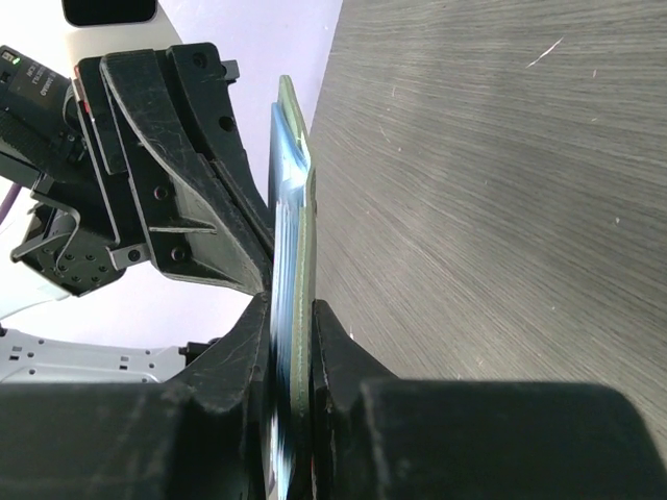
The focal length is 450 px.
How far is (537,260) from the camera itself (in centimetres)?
25.3

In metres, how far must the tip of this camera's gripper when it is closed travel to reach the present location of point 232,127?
0.091

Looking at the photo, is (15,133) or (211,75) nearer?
(211,75)

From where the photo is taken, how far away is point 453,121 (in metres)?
0.341

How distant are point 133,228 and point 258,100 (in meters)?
0.532

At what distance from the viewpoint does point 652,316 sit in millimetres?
194

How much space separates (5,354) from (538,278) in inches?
18.73

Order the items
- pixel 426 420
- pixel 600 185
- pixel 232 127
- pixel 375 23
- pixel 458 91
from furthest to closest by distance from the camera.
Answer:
pixel 375 23 → pixel 458 91 → pixel 600 185 → pixel 232 127 → pixel 426 420

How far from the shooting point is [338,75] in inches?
23.19

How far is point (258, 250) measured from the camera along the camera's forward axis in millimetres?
164

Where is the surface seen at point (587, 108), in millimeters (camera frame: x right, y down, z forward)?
(128, -72, 236)

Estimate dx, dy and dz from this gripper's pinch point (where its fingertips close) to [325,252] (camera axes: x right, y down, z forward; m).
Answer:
(0.003, -0.014, 0.399)

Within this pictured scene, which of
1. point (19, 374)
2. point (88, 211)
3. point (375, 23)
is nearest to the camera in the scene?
point (88, 211)

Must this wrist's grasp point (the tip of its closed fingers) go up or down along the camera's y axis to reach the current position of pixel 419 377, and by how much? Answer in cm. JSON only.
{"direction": "down", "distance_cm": 7.7}

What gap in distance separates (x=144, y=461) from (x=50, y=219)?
0.338m

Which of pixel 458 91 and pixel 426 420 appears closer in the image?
pixel 426 420

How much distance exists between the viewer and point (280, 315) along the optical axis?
105 millimetres

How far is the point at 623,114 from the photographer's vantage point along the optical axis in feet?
0.715

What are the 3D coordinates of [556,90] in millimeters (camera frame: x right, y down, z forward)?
(122, -88, 256)

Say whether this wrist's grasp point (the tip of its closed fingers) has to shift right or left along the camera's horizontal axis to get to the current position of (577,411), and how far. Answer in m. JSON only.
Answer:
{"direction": "right", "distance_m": 0.032}

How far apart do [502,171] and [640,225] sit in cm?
9.6

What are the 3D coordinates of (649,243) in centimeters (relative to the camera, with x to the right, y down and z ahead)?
(13.3, -0.3, 19.9)

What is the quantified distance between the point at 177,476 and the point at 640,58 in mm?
258

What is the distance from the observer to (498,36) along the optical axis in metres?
0.306

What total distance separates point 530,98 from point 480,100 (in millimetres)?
47

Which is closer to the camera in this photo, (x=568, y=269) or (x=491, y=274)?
(x=568, y=269)

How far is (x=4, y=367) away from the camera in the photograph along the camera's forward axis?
0.416m
